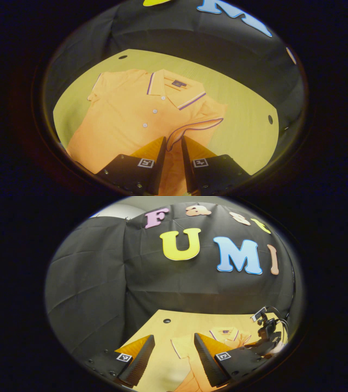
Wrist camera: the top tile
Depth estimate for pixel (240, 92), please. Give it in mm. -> Depth: 288 millimeters.
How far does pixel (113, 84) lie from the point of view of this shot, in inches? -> 8.9 inches, roughly.
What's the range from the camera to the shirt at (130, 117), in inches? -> Looks like 6.8 inches.
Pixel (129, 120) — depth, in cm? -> Roughly 16.9 centimeters from the viewpoint.
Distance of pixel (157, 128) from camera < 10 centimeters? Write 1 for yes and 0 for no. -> 0
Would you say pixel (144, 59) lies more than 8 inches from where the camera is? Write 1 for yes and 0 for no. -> 1
